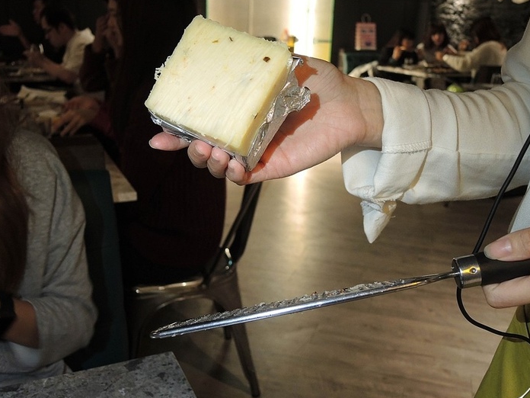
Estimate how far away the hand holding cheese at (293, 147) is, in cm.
40.5
